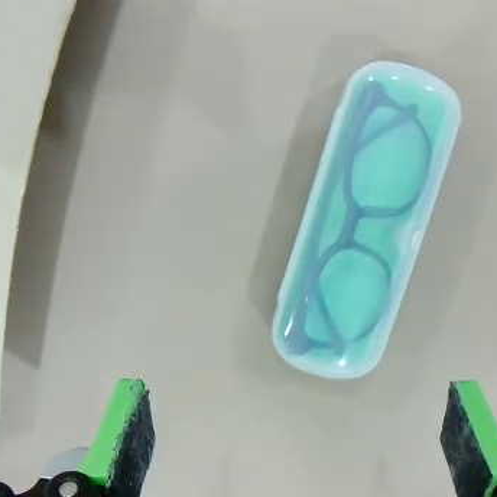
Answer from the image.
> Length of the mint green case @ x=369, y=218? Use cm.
17.1
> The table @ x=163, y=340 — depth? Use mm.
300
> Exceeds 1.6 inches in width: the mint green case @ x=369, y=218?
yes
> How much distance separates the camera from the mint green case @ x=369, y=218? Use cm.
26.6
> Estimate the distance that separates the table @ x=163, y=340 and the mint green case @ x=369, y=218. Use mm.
137
